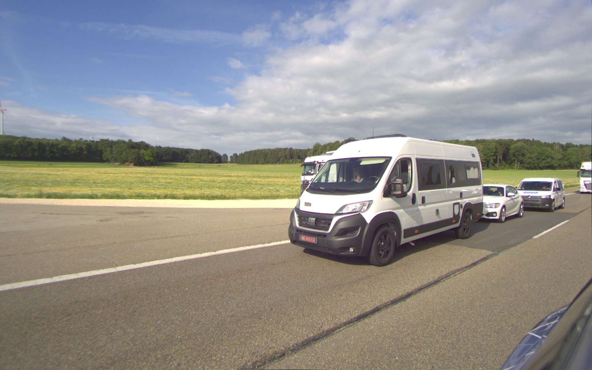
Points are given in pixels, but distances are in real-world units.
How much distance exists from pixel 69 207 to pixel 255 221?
11887 mm

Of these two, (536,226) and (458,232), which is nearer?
(458,232)

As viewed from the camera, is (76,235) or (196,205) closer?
(76,235)

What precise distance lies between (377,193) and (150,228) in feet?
23.7

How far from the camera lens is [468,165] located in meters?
8.17

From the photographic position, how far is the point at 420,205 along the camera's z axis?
6.36 metres

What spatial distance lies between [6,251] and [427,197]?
8920mm

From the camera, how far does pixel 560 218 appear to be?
40.5 feet

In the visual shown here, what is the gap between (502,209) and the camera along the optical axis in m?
11.2

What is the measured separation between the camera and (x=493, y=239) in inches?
313

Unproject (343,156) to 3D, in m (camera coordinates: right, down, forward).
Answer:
(1.16, -0.54, 6.90)

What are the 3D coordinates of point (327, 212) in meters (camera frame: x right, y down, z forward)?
(0.64, 0.54, 5.55)

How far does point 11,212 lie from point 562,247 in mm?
19949

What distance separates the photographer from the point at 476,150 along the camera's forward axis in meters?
8.73

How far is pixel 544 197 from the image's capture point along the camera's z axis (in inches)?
614

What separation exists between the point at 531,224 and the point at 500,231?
2.22 meters

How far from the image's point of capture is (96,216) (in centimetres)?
1244

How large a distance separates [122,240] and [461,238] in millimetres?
8702

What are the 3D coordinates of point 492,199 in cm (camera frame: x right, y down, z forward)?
(750, 65, 1144)

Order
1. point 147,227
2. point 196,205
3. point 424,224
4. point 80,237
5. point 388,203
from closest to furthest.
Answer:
1. point 388,203
2. point 424,224
3. point 80,237
4. point 147,227
5. point 196,205

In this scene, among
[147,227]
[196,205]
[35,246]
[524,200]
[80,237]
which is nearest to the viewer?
[35,246]

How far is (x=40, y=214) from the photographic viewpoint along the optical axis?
43.1ft

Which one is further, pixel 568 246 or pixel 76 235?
pixel 76 235
